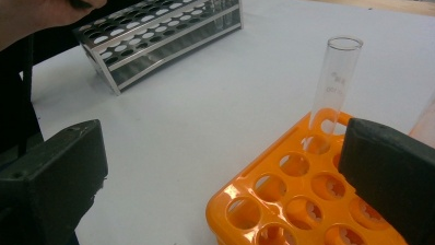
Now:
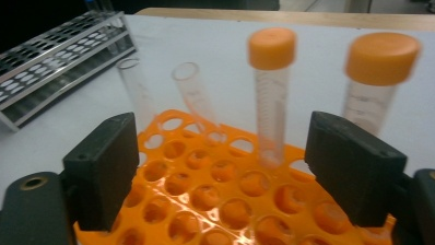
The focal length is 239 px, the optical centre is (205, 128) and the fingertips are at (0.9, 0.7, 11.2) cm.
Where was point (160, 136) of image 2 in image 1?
[318, 138]
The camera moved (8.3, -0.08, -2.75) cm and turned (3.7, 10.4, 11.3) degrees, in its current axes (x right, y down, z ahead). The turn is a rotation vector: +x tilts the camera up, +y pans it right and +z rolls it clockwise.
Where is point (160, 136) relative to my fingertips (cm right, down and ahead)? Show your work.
Match in image 1: (318, 138)
Lens distortion: small
Without the rotation = (318, 138) rotated by (-3.7, -10.4, -11.3) degrees = (270, 135)
Parallax in x = 270 - 160 = 110 px
Pixels from centre = 270 - 205 = 65 px
Depth = (focal length · move right - pixels from centre · move ahead) / parallax = (239 · 8.3 - 65 · (-2.75)) / 110 = (1983.7 - (-178.75)) / 110 = 2162.45 / 110 = 19.7 cm
Right of the camera = (x - centre x) · depth / focal length = (160 - 205) · 19.7 / 239 = -3.7 cm
Down from the camera = (y - centre y) · depth / focal length = (136 - 128) · 19.7 / 239 = 0.7 cm
Offset = (right, down, depth) - fingertips = (-3.7, 0.7, 19.7) - (0.9, 0.7, 11.2) = (-4.6, 0.0, 8.5) cm
Between the fingers? no
